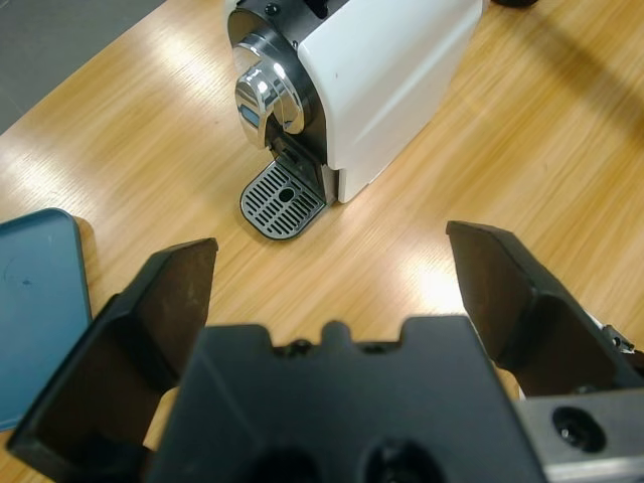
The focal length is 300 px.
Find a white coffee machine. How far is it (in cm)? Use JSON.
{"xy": [343, 79], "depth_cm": 19.0}
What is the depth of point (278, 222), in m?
0.340
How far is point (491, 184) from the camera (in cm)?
37.7
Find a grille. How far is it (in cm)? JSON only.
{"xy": [278, 203], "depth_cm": 34.6}
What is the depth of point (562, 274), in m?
0.353
